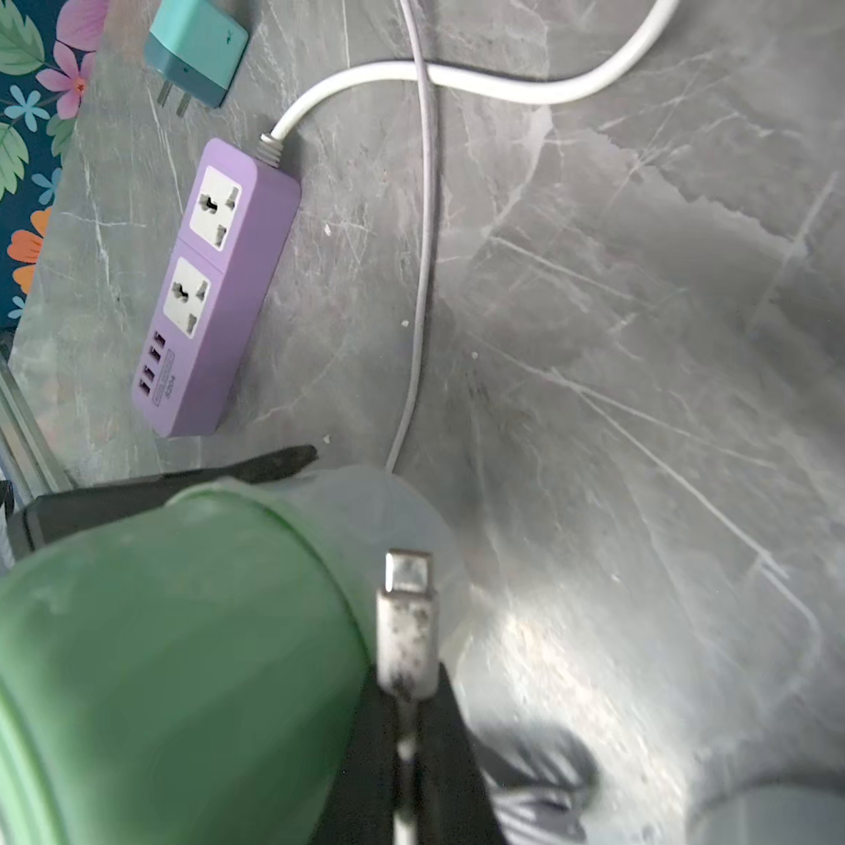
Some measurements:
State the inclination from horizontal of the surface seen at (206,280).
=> about 5°
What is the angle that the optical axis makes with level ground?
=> about 61°
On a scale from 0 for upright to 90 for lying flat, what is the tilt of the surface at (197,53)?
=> about 2°
